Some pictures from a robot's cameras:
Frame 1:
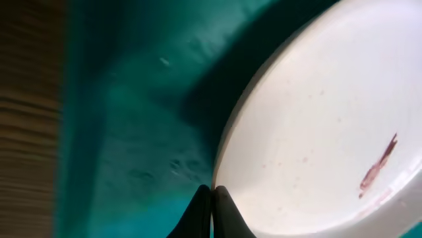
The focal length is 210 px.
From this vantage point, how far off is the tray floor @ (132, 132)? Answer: 0.112 m
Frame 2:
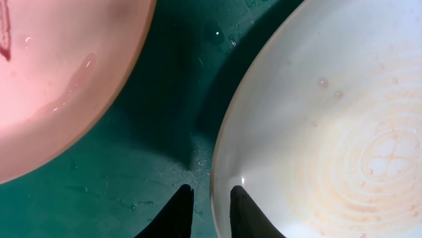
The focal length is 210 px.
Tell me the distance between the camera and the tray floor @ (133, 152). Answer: 0.104 m
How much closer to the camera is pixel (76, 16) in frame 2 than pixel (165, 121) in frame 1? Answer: 0.033 m
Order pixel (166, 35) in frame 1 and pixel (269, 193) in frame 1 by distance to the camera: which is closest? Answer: Pixel (166, 35) in frame 1
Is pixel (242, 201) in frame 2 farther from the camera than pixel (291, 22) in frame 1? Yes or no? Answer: No
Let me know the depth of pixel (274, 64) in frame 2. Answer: 0.090 m
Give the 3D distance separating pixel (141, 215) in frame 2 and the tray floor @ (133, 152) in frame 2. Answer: 0.039 m
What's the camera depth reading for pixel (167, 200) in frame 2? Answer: 0.115 m
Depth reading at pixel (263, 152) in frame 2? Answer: 0.103 m
